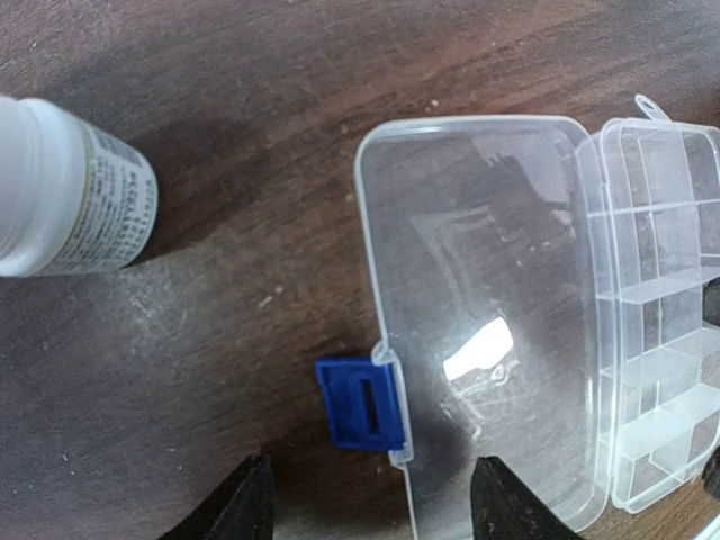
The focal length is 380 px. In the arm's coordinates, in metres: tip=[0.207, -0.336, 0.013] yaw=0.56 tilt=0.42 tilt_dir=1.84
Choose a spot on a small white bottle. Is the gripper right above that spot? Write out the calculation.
Small white bottle: at (79, 190)
Spot straight below the gripper: (371, 468)
Gap right in the picture ≈ -0.057 m
Gap up in the picture ≈ 0.069 m
Picture right, in the arm's axes = (cos(yaw), sin(yaw)) = (cos(0.56), sin(0.56)) = (0.847, 0.531)
Picture up, in the arm's axes = (-sin(yaw), cos(yaw)) = (-0.531, 0.847)
Move = gap right × picture right + gap up × picture up = -0.057 × (0.847, 0.531) + 0.069 × (-0.531, 0.847) = (-0.085, 0.028) m
Goal = tip + move = (0.207, -0.336) + (-0.085, 0.028) = (0.122, -0.308) m
Length of the move = √((-0.085)² + 0.028²) = 0.089 m
Lined up (within 0.02 m)? 0.089 ≥ 0.02, so no
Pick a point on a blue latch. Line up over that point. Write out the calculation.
Blue latch: at (358, 387)
Spot straight below the gripper: (371, 468)
Gap right in the picture ≈ -0.005 m
Gap up in the picture ≈ 0.027 m
Picture right, in the arm's axes = (cos(yaw), sin(yaw)) = (cos(0.56), sin(0.56)) = (0.847, 0.531)
Picture up, in the arm's axes = (-sin(yaw), cos(yaw)) = (-0.531, 0.847)
Move = gap right × picture right + gap up × picture up = -0.005 × (0.847, 0.531) + 0.027 × (-0.531, 0.847) = (-0.019, 0.020) m
Goal = tip + move = (0.207, -0.336) + (-0.019, 0.020) = (0.188, -0.316) m
Length of the move = √((-0.019)² + 0.020²) = 0.028 m
Lined up before the move (within 0.02 m)? 0.028 ≥ 0.02, so no
